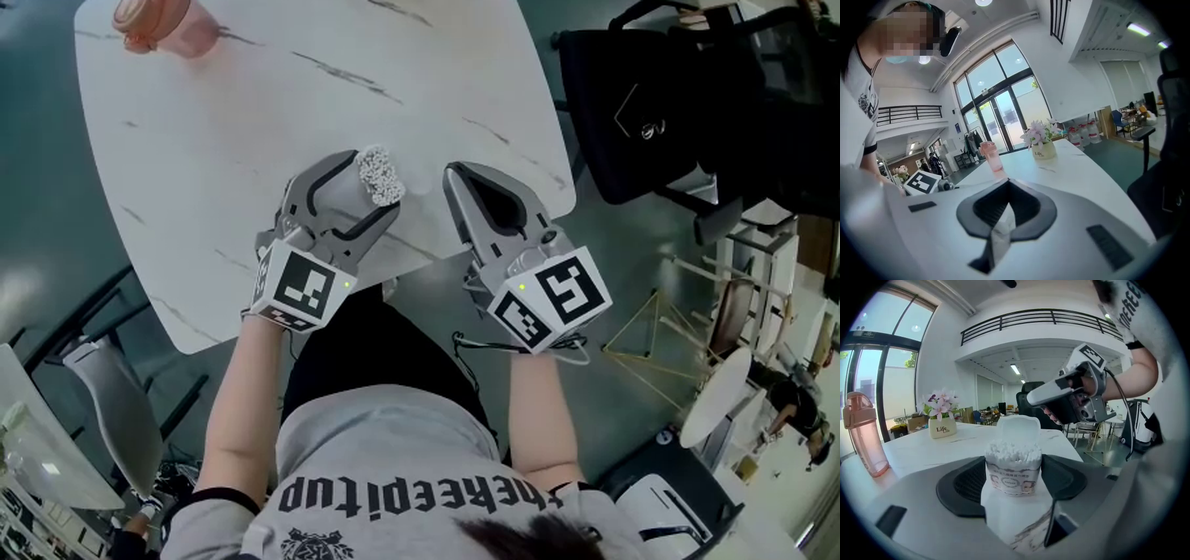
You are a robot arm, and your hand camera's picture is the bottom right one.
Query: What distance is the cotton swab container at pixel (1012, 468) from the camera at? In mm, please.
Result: about 82 millimeters
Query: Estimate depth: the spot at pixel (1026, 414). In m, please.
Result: about 1.102 meters
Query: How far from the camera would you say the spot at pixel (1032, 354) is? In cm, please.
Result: about 231.7 centimeters
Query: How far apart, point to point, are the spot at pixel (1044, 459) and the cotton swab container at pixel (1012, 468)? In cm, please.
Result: about 3.6 centimeters
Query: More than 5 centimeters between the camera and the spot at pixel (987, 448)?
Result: yes
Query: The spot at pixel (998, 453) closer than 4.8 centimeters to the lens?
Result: no
